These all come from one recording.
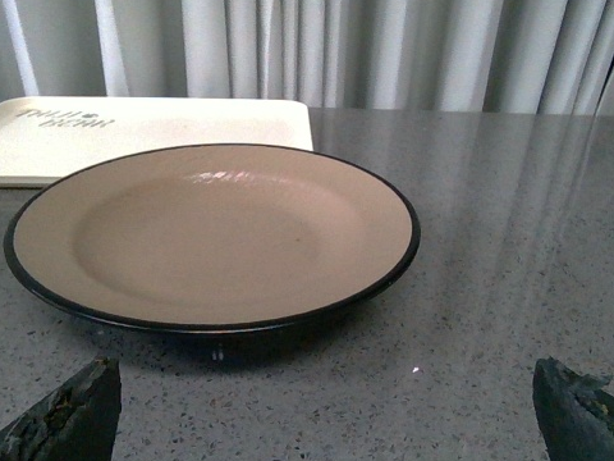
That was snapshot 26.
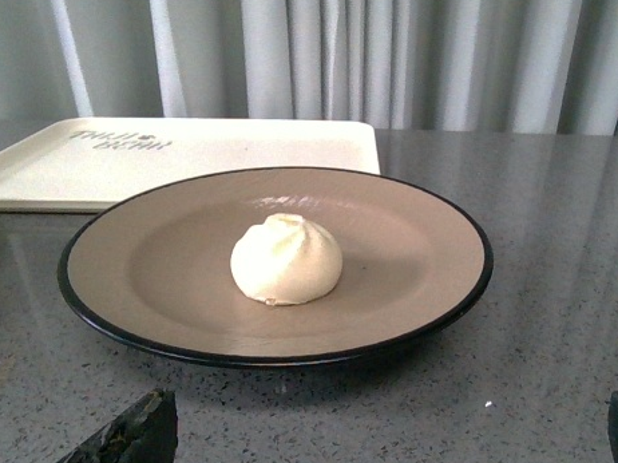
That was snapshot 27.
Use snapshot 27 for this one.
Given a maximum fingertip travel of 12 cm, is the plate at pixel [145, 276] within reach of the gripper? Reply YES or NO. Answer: NO.
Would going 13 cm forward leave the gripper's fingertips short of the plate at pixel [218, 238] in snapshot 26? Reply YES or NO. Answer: YES.
